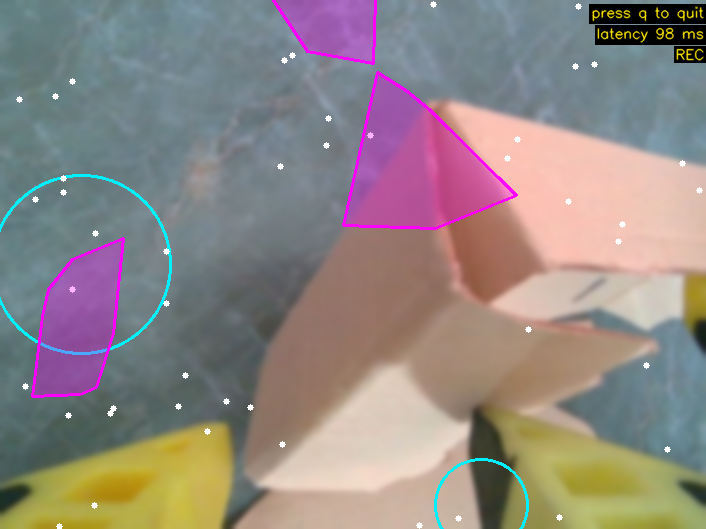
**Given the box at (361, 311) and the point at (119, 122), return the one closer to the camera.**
The box at (361, 311)

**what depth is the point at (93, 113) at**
About 134mm

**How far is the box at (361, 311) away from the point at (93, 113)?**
About 108mm

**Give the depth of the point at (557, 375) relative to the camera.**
About 84mm

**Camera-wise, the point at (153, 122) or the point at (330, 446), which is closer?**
The point at (330, 446)

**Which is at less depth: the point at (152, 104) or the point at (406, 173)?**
The point at (406, 173)

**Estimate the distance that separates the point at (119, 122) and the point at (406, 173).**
About 101mm

